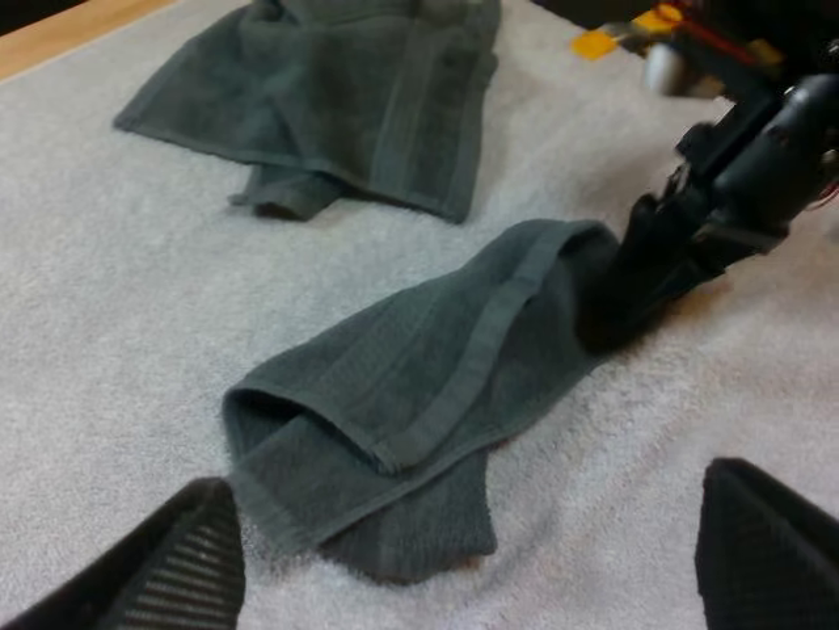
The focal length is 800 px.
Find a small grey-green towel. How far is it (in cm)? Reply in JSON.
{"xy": [348, 97], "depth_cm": 54.6}
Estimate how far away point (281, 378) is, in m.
0.409
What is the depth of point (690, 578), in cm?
38.5
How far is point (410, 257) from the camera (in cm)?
50.5
